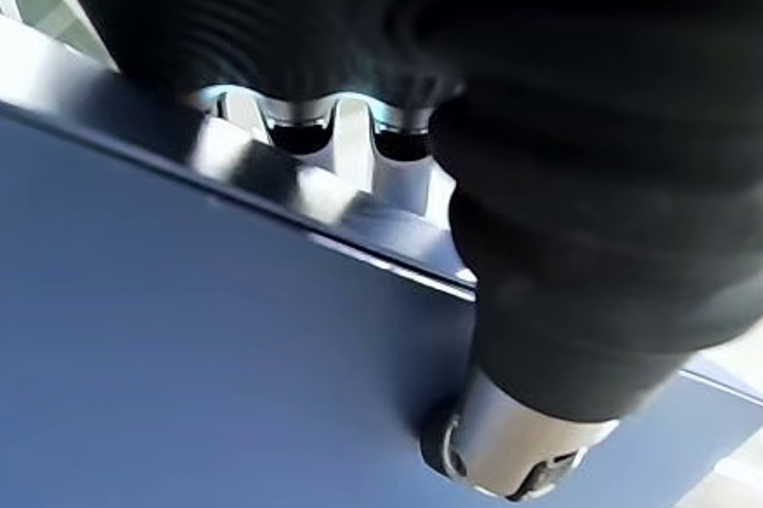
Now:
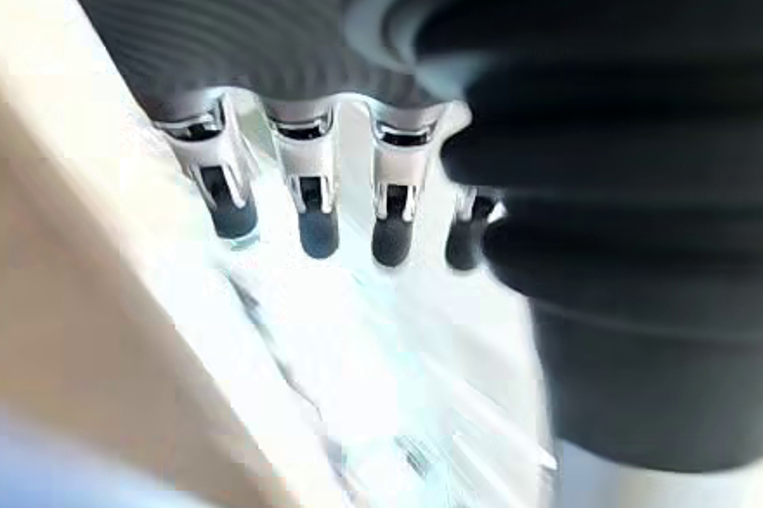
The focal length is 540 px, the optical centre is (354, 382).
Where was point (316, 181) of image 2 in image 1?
moved
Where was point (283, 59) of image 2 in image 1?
on the gripper
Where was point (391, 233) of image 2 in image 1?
moved
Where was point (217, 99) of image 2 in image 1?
on the gripper
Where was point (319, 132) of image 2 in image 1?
on the gripper
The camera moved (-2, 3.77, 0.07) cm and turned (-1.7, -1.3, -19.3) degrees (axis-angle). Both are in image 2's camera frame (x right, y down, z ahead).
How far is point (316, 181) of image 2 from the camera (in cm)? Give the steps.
In image 1: it moved, so can't triangulate
Depth by eye ≈ 15.8 cm
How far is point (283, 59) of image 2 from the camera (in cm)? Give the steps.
In image 1: it moves with the camera, so can't triangulate
Depth by eye ≈ 8.1 cm
